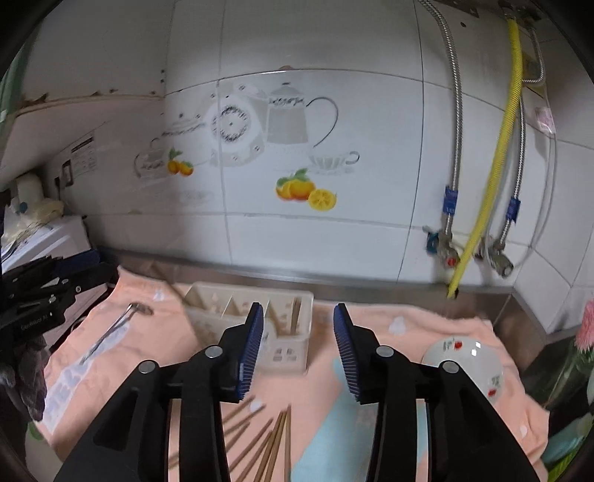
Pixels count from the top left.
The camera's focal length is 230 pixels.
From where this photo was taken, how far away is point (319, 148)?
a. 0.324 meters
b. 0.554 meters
a. 0.324 meters

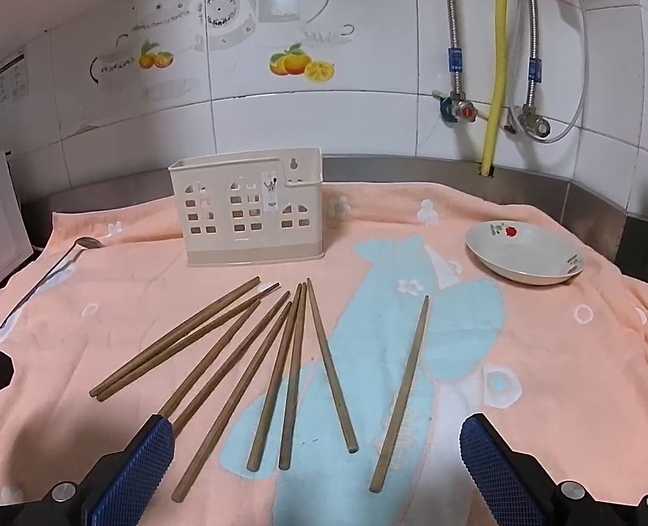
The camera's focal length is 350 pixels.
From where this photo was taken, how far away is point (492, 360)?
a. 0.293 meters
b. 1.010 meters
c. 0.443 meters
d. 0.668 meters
a. 0.293 meters

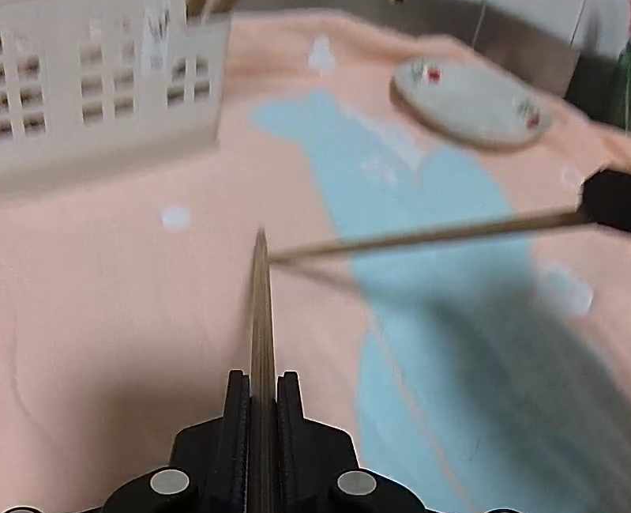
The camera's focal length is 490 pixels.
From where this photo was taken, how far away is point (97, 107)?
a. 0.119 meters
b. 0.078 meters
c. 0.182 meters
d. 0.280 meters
d. 0.280 meters

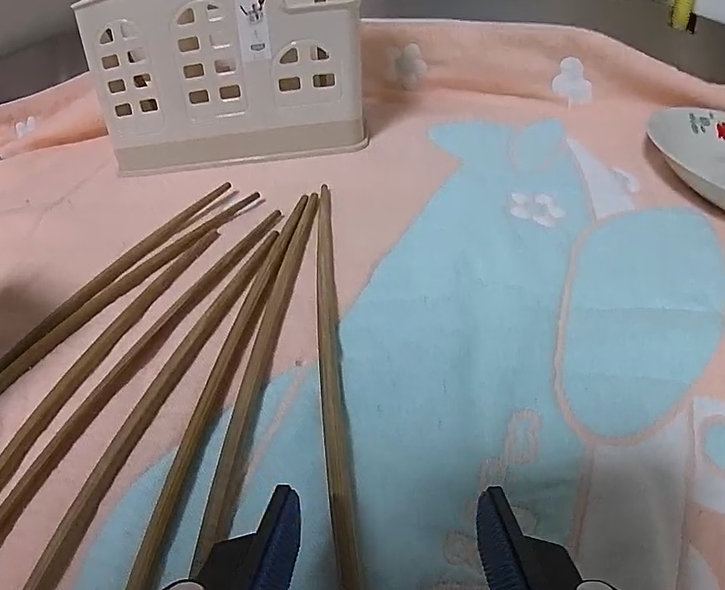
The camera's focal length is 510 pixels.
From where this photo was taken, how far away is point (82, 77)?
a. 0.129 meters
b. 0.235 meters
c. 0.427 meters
c. 0.427 meters

